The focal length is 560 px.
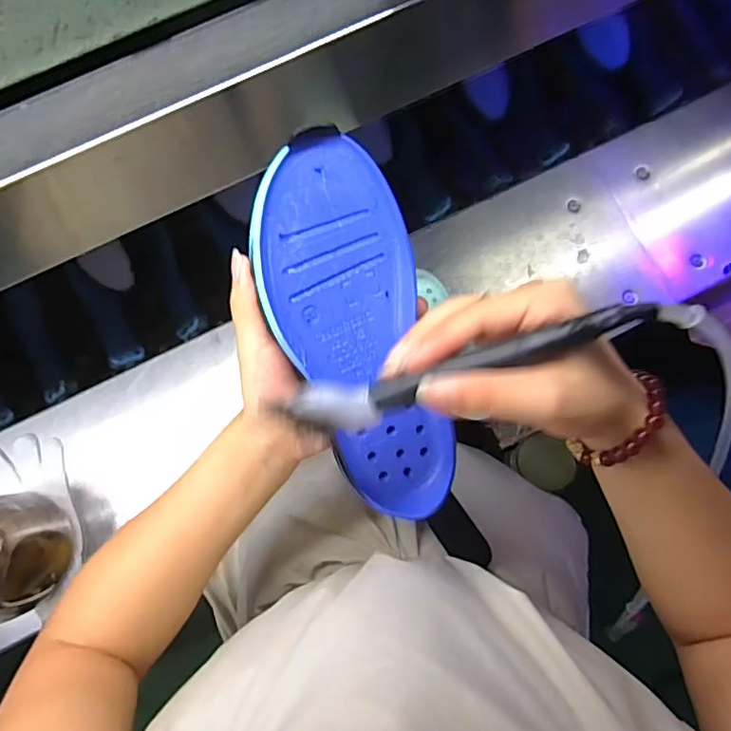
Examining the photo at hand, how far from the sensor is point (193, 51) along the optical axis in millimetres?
308

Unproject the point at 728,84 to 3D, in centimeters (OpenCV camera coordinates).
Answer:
(53.2, -41.2, 82.4)

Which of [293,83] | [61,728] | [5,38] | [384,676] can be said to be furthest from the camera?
[293,83]

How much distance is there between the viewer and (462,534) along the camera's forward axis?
0.453 m

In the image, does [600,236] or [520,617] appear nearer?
[520,617]

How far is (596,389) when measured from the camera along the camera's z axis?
0.249 m

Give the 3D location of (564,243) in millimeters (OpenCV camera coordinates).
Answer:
(256, -157, 724)

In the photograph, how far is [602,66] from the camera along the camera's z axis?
0.808m

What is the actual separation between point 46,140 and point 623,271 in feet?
2.180

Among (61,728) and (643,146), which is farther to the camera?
(643,146)

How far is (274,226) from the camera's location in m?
0.299

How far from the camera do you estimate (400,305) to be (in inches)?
12.75

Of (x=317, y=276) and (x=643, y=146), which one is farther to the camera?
(x=643, y=146)

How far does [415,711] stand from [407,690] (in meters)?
0.010

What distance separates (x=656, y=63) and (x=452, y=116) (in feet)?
1.019

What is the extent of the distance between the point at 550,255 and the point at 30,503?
67.7 cm

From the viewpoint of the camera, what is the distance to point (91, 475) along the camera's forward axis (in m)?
0.659

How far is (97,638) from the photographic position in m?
0.323

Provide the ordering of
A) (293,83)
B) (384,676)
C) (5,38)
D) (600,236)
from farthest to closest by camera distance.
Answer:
(600,236), (293,83), (5,38), (384,676)

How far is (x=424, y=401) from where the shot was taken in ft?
0.803

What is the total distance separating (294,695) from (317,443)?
0.144m

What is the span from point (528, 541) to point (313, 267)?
31.8 cm

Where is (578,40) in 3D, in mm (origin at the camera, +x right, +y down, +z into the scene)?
(297, -453, 785)
